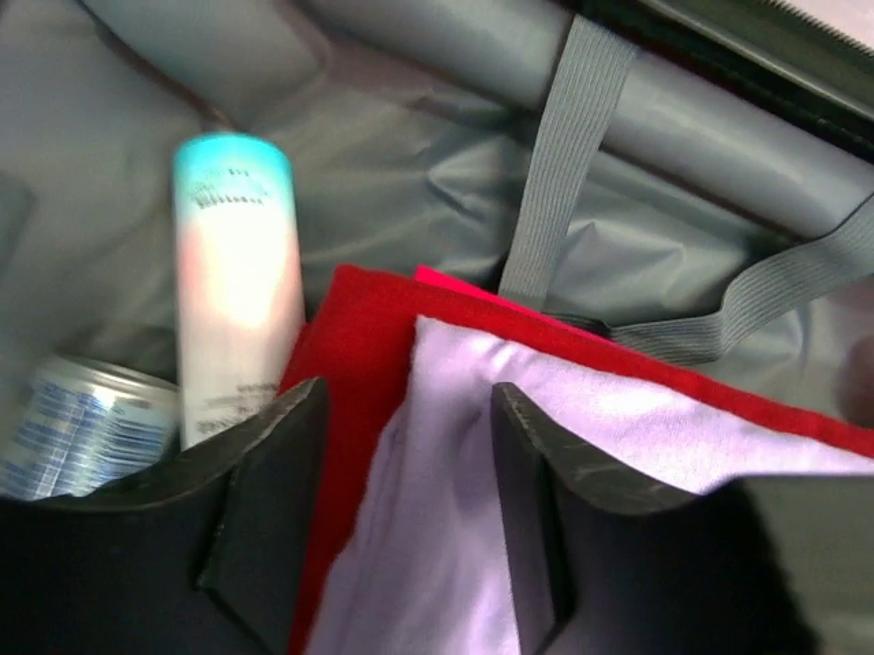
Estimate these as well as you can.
Suppose the image is cut down the middle and the two halves trade places. Would the can seen at column 101, row 419 then sit in the right-hand half? -> yes
Sweeping left in the camera image, does the gripper travel toward or away from the pale tube seen at column 238, row 255? -> toward
To shift the view from the can seen at column 101, row 419 toward the pale tube seen at column 238, row 255, should the camera pan right or left? -> right
